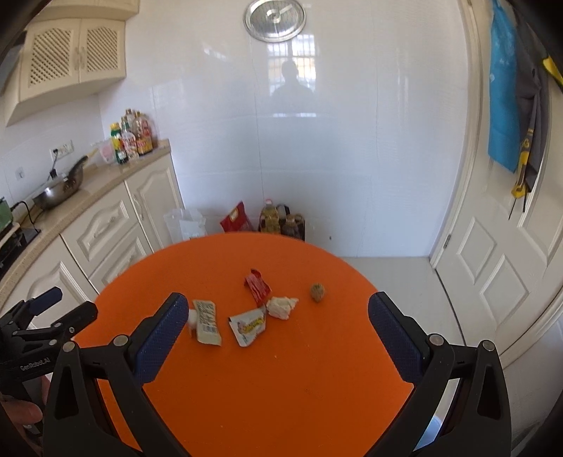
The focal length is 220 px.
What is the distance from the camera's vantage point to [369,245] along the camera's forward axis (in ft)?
4.316

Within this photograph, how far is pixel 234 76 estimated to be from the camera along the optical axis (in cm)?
83.7

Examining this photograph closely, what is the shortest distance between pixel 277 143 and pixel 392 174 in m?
0.636

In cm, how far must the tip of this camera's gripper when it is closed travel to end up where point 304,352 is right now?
17.9

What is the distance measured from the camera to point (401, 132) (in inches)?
35.02

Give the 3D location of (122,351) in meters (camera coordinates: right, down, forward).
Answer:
(-0.058, 0.045, 0.057)

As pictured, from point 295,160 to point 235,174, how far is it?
33.6cm

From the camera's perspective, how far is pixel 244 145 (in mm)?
1046

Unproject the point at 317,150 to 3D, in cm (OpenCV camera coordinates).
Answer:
(20.5, -40.7, 102.1)

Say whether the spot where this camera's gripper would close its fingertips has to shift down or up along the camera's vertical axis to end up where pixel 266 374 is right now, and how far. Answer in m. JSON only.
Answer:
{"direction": "down", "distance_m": 0.142}

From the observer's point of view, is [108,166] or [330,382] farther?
[108,166]

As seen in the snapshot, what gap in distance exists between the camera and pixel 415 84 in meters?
0.722

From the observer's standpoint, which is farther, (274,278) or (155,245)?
(155,245)

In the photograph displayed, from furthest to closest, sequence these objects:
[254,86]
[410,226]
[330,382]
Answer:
1. [410,226]
2. [254,86]
3. [330,382]

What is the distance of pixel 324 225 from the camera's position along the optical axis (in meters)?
1.267

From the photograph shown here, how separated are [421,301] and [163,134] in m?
1.792

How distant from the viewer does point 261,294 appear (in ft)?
1.064

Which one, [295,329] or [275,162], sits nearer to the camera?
[295,329]

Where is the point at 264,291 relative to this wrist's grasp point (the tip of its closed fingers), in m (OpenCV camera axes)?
(-0.019, 0.055, 0.196)

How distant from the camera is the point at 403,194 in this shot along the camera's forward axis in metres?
1.083

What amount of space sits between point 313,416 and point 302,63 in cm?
115.7

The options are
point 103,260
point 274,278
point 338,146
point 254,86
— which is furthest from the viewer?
point 338,146

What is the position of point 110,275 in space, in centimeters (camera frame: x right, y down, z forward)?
(-69.5, 18.0, 69.9)

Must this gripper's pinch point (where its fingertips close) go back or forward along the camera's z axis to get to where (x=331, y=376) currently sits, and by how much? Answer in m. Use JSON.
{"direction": "forward", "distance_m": 0.091}

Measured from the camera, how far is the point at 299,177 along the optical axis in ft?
3.660

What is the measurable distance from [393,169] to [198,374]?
1192 mm

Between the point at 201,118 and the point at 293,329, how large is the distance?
1087mm
